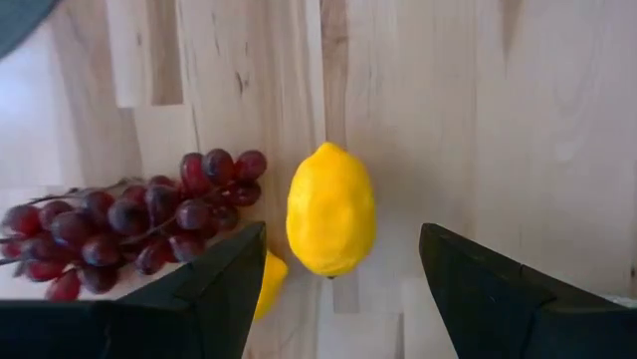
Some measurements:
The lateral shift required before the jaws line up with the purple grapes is 12 cm left.
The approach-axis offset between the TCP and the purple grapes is 5 cm.
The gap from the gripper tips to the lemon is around 4 cm.
